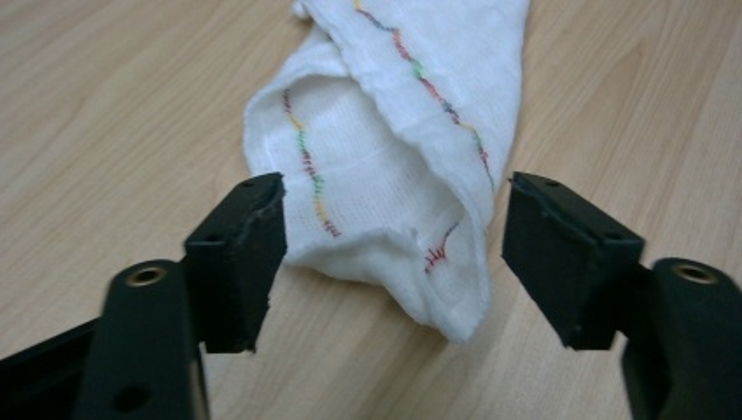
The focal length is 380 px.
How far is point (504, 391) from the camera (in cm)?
13.1
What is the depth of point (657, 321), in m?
0.064
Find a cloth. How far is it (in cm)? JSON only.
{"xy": [377, 161], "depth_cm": 14.8}
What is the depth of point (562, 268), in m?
0.081
